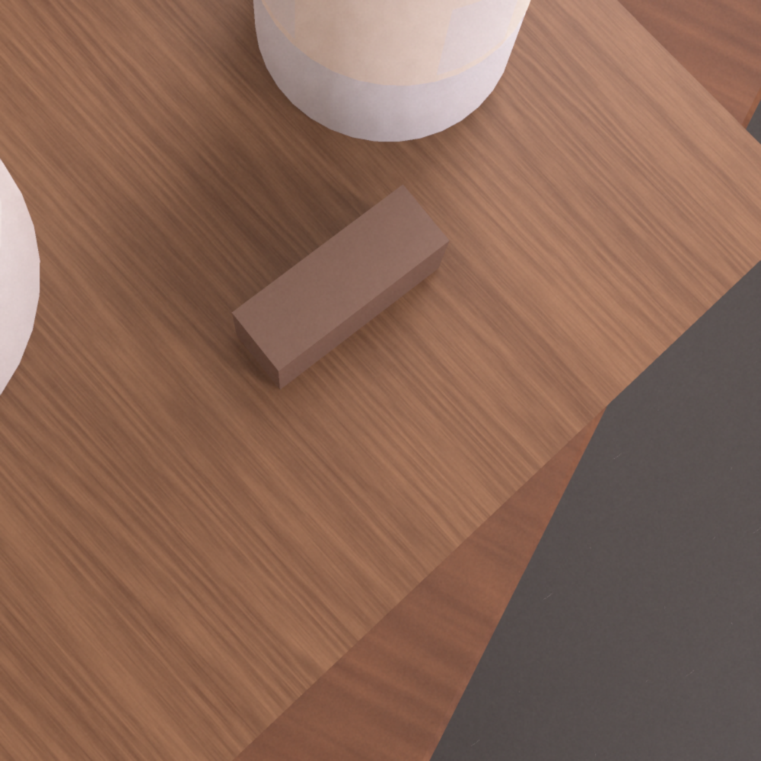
[request] Report the depth value at point column 504, row 225. Answer in mm.
[reply] About 375 millimeters.
[request] Distance of point column 310, row 50 from the lens? Answer in mm.
[reply] About 334 millimeters.
[request] Along the viewing direction, how far away is the block located at column 340, row 286? Answer in mm.
[reply] About 341 millimeters.
[request] How far away does point column 28, row 206 sit from the point where this was shot? Answer in mm.
[reply] About 368 millimeters.
[request] How far into the scene is point column 499, row 103, counting from the camera? Answer in mm.
[reply] About 382 millimeters.
[request] Need depth of point column 339, row 121 from the camera. Answer in mm.
[reply] About 369 millimeters.
[request] dist the block located at column 340, row 286 to point column 270, row 307? Answer in mm.
[reply] About 19 millimeters.
[request] In this picture, how far from the camera is point column 596, row 189? Answer in mm.
[reply] About 379 millimeters.
